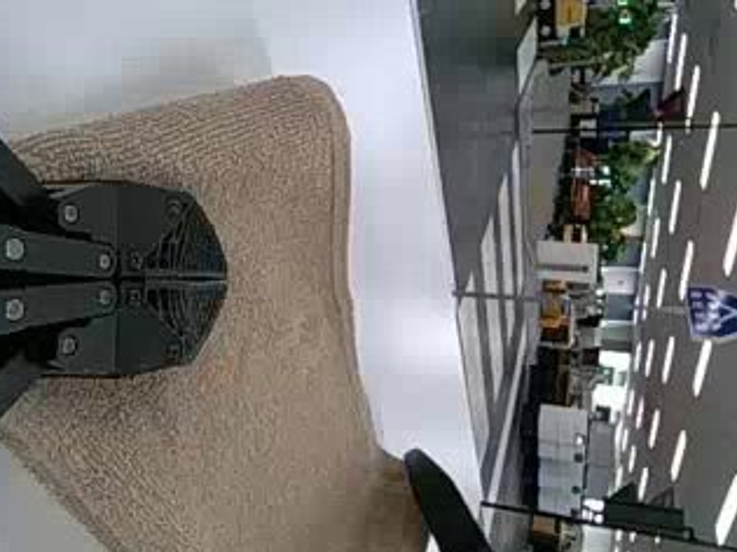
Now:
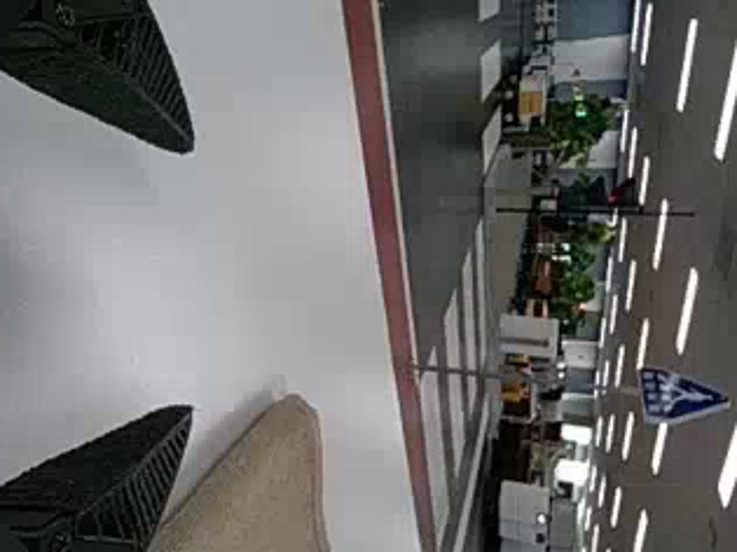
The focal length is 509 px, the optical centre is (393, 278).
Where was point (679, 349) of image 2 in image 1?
[727, 270]
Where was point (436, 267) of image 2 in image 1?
[472, 193]
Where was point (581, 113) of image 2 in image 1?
[625, 20]
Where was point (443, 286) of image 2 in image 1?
[479, 213]
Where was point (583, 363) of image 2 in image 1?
[623, 289]
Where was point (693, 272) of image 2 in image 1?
out of view
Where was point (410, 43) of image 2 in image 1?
out of view
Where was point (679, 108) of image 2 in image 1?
out of view
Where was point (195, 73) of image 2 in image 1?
out of view
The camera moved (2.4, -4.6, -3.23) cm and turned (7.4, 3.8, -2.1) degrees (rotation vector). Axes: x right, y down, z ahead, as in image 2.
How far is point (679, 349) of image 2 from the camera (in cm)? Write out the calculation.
Same point in image 1: (727, 270)
Lens distortion: small
Without the rotation = (727, 270) rotated by (-7.4, -3.8, 2.1) degrees = (682, 346)
Disparity in x = 682 - 679 = 3 px, too small to triangulate
Estimated depth ~ 689.1 cm
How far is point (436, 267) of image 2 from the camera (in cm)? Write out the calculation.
Same point in image 1: (472, 193)
Lens distortion: small
Without the rotation = (472, 193) rotated by (-7.4, -3.8, 2.1) degrees = (439, 262)
Disparity in y = 262 - 267 = -5 px, too small to triangulate
Estimated depth ~ 447.1 cm
